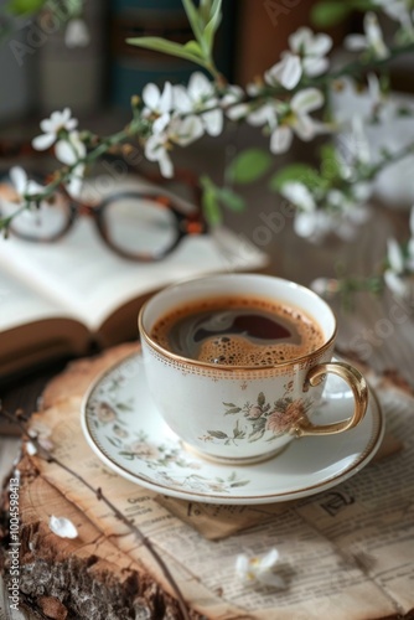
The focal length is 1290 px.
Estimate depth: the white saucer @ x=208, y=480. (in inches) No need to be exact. 23
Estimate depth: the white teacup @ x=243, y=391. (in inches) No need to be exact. 22
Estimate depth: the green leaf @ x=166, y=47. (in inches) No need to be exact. 25
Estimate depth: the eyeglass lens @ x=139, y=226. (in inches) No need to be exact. 34
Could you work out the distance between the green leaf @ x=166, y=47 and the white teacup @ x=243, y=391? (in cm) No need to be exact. 18
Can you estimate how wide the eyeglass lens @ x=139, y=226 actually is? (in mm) 52
